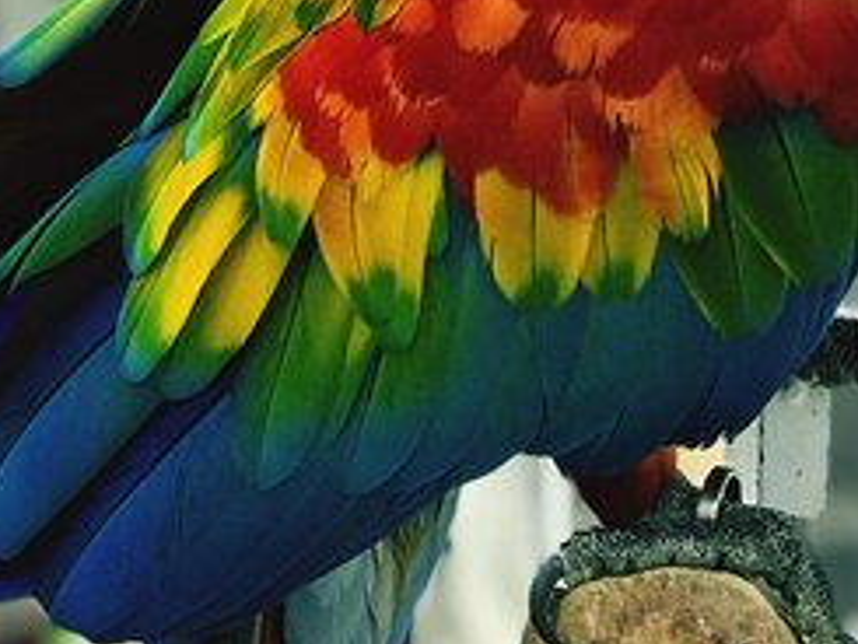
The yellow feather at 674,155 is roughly 0.7 in across.
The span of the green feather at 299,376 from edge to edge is 1.0 in.
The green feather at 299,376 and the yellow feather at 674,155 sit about 4.0 in from each other.
